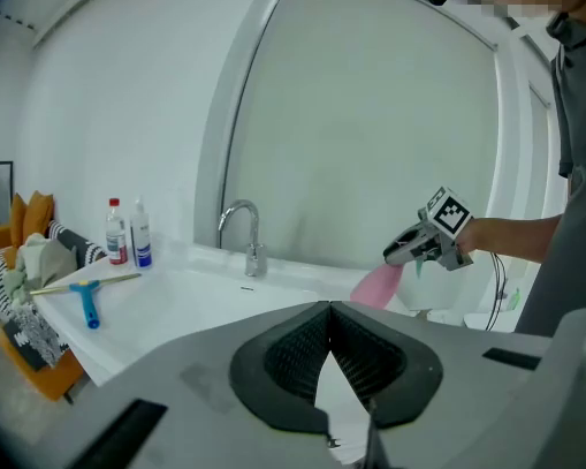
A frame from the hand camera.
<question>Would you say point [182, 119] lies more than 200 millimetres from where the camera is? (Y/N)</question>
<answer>Y</answer>
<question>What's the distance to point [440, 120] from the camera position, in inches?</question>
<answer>Around 22.7 inches.</answer>
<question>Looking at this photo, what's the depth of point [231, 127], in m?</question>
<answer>I'd say 0.692 metres.</answer>
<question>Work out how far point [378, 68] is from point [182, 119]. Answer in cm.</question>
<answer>Best guess: 88.4 centimetres.</answer>
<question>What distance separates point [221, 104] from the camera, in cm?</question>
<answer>It's roughly 58.5 centimetres from the lens.</answer>
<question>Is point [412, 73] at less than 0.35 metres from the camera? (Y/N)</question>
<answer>N</answer>
